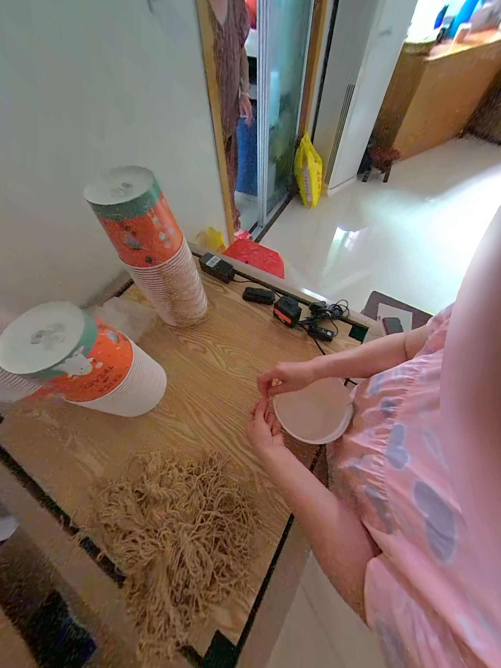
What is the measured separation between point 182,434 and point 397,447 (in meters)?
0.477

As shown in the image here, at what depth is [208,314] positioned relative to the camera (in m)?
0.728

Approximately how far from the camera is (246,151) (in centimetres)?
150.4

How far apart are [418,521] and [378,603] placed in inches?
4.44

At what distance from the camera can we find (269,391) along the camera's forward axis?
45.0 centimetres

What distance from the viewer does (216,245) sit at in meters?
1.322

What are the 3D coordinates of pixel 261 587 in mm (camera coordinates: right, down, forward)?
(21, 505, 435)

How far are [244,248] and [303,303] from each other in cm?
54.5

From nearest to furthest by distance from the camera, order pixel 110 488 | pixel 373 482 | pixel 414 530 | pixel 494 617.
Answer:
pixel 494 617 → pixel 414 530 → pixel 373 482 → pixel 110 488

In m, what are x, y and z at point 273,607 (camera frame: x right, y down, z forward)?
(0.044, 0.519, 0.414)

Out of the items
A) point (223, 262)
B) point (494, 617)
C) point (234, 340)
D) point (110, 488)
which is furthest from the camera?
point (223, 262)

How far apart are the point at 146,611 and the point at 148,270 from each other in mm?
654

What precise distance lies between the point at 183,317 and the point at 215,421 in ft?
1.046

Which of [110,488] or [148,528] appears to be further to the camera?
[110,488]

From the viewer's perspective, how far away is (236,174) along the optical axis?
1784 mm

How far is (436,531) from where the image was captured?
194 millimetres

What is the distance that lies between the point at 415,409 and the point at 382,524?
5.59 inches

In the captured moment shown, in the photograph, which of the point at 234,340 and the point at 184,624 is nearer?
the point at 184,624

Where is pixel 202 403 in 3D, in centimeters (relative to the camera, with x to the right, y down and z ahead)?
(-13.5, 19.2, 60.7)

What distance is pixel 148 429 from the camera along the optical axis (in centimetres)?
58.0

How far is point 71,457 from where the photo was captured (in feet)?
1.814

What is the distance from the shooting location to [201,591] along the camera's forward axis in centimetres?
40.6

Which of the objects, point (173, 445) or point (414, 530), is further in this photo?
point (173, 445)
